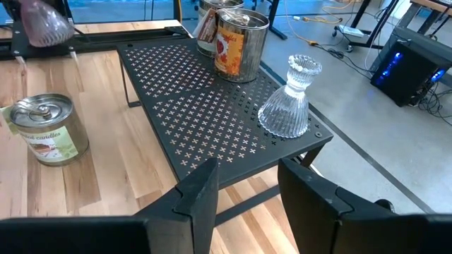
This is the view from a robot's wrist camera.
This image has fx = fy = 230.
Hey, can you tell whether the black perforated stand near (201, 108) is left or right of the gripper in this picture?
Left.
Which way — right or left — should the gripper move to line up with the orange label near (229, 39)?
Left.
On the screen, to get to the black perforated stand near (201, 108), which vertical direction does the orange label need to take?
Down.
